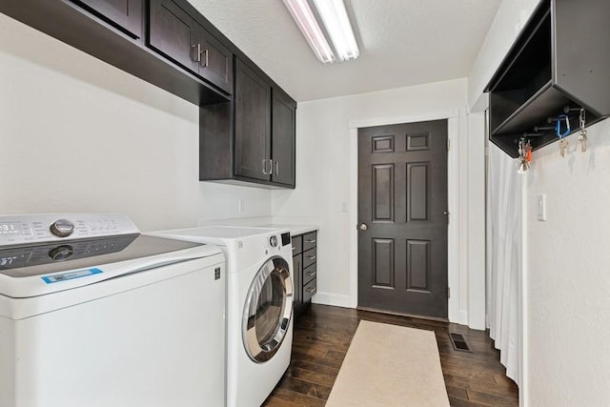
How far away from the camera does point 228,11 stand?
5.74 feet

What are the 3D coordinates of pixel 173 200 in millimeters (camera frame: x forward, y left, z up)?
(1989, 944, 21)

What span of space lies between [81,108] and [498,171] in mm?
2786

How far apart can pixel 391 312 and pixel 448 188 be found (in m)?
1.41

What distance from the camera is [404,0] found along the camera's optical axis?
166cm

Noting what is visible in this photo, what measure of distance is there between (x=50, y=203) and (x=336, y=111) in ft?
8.72

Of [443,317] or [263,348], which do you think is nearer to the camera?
[263,348]

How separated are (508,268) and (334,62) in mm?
2065

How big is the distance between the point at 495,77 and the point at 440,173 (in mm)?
1557

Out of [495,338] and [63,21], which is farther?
[495,338]

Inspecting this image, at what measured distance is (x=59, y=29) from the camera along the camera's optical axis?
1.26 metres

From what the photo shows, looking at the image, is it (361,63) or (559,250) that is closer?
(559,250)

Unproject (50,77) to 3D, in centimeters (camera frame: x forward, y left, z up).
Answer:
(134, 123, 61)

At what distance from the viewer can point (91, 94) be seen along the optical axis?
4.92 ft

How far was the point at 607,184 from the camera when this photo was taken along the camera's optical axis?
86 cm

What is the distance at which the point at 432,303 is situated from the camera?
2.79 meters

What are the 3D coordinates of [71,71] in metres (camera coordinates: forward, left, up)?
(1.41, 1.20, 0.68)

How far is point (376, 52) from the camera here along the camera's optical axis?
224 centimetres

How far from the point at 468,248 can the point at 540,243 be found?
1.44m

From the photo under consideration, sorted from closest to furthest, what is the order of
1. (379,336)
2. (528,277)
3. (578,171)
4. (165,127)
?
1. (578,171)
2. (528,277)
3. (165,127)
4. (379,336)

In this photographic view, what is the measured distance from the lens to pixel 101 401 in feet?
2.55

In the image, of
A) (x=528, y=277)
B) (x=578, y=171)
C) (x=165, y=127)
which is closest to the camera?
(x=578, y=171)

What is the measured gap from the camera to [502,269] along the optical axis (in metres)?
2.03
